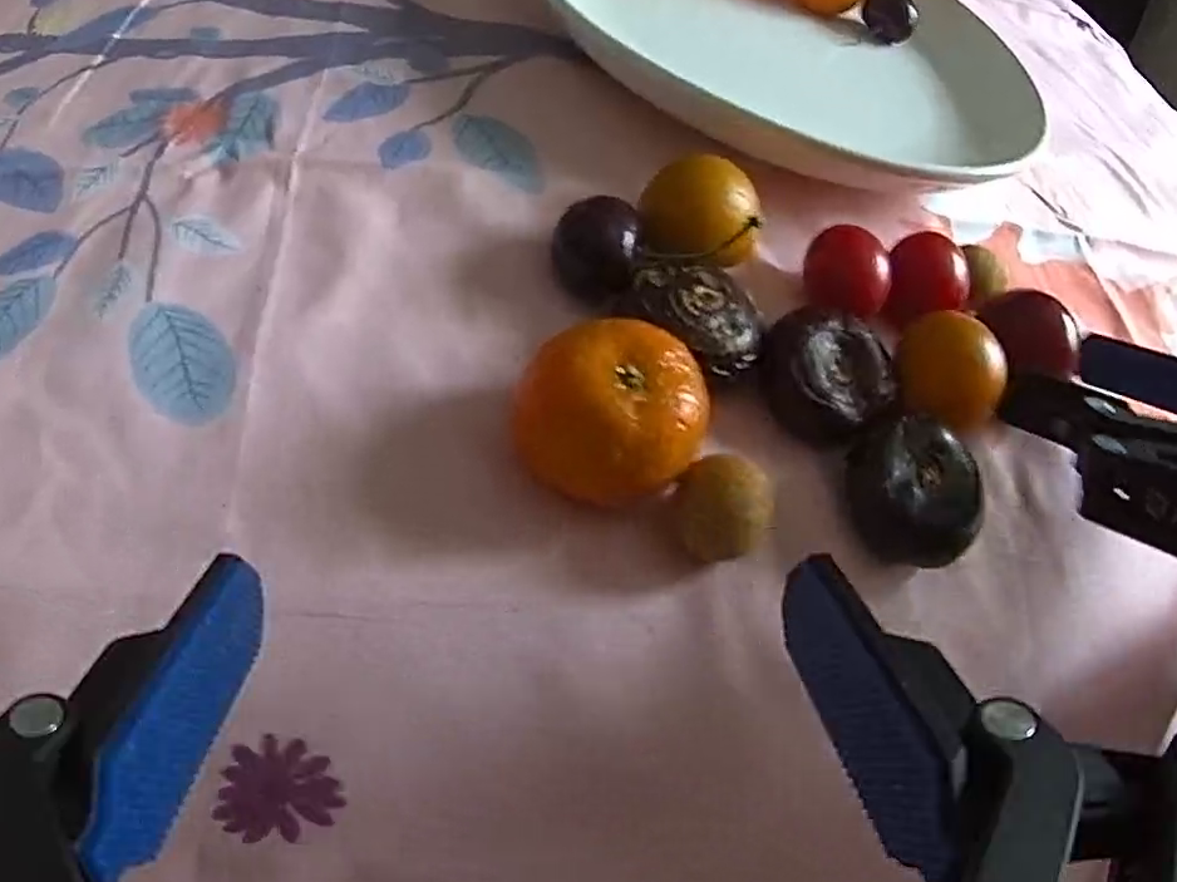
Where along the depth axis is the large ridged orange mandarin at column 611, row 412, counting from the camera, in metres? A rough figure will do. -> 0.16 m.
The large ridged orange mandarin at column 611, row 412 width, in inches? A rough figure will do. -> 2 in.
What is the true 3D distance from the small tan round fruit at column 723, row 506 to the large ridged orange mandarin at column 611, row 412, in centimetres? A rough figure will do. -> 3 cm.
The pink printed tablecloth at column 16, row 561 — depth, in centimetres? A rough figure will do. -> 15 cm.
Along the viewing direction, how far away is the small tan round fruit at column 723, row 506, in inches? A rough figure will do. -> 7 in.
